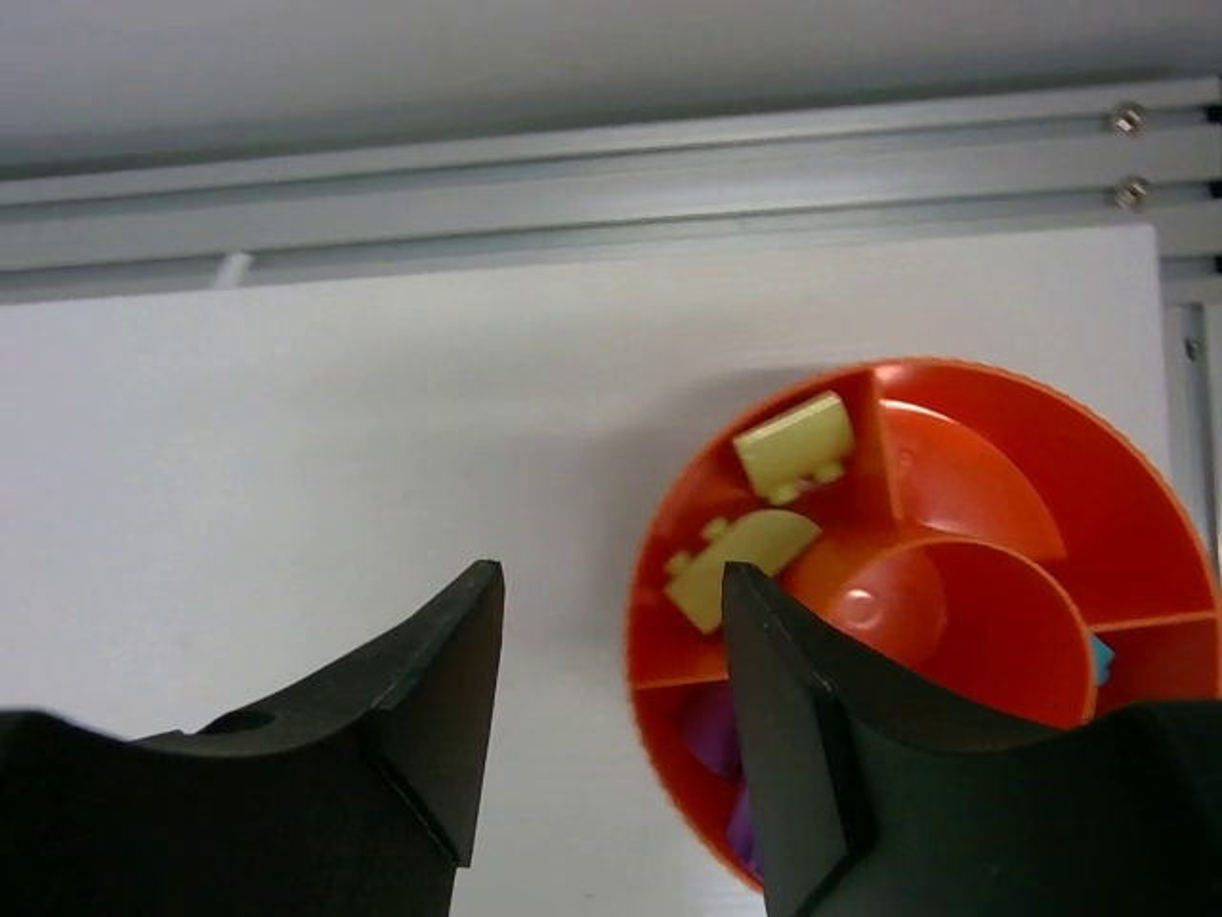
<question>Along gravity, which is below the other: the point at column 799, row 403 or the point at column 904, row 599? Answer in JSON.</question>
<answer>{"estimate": "point at column 904, row 599"}</answer>
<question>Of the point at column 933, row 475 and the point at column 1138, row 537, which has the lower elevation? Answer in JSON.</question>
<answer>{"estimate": "point at column 933, row 475"}</answer>
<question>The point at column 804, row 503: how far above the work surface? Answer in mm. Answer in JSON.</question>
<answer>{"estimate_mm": 61}</answer>
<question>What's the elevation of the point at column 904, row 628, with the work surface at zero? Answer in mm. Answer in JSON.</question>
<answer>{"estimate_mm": 32}</answer>
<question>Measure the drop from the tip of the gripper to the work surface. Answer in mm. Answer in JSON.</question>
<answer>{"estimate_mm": 140}</answer>
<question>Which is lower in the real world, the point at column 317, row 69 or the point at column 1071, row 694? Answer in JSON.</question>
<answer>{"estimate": "point at column 317, row 69"}</answer>
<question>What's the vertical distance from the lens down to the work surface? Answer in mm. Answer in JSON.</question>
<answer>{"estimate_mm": 289}</answer>
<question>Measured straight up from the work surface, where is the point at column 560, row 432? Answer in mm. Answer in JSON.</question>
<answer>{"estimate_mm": 0}</answer>
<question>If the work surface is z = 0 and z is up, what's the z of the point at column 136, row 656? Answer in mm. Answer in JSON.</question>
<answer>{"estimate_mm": 0}</answer>
